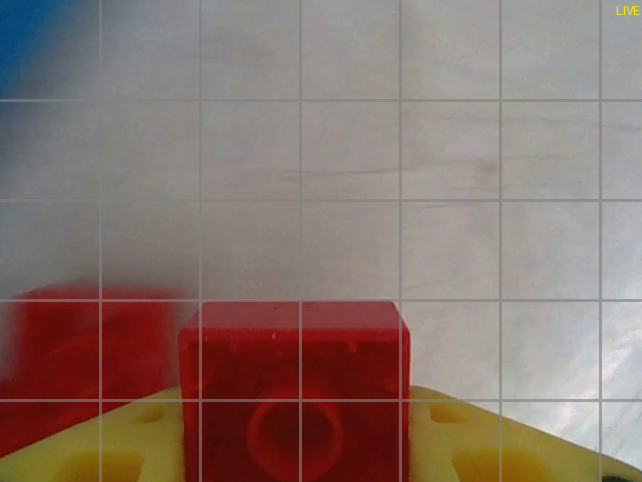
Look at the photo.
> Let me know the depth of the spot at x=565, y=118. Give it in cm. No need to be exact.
14
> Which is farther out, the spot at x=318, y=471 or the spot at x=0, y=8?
spot at x=0, y=8
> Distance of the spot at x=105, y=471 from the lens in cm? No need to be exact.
7
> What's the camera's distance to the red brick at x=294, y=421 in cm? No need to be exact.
8
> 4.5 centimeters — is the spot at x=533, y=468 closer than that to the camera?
no
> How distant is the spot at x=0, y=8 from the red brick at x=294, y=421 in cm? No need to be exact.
10
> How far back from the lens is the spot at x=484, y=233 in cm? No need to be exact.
14
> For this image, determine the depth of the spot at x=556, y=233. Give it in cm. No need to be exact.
14
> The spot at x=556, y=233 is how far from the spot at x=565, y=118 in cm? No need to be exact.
3
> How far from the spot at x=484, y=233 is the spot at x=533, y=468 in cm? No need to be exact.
8
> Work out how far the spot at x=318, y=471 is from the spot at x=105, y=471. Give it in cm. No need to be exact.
3
